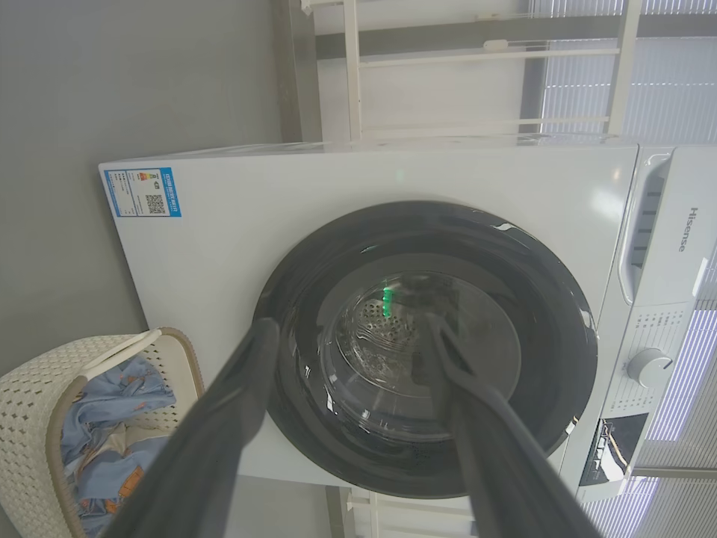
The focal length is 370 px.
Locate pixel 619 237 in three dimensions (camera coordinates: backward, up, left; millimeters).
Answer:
(-417, 36, -295)

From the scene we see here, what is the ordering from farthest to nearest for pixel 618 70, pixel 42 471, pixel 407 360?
pixel 618 70, pixel 407 360, pixel 42 471

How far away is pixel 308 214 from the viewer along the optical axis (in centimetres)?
46.0

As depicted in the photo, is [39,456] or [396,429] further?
[396,429]

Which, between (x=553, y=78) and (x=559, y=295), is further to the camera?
(x=553, y=78)

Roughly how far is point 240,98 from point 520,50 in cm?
74.7

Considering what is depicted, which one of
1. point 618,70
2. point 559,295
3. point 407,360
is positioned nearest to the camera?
point 559,295

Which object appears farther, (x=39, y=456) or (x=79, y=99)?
(x=79, y=99)

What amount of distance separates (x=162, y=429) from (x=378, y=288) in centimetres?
37.7

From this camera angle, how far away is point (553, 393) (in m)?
0.491

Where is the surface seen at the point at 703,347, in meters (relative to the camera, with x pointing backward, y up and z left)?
(-1.306, -0.282, -1.237)

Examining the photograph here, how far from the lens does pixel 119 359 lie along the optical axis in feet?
1.300

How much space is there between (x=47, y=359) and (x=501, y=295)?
1.726 ft

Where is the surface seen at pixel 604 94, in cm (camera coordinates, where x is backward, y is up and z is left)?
(-99.2, 47.8, -67.3)

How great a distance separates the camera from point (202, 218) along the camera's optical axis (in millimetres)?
484

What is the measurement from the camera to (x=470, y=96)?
1.034 m

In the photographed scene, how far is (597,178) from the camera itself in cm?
39.1

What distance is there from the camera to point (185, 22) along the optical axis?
0.667 metres

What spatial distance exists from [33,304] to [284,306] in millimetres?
288

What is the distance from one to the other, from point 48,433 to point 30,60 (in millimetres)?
404

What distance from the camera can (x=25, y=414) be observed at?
0.334 meters

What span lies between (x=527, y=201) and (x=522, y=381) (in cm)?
25.2

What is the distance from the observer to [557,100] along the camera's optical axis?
1.014m
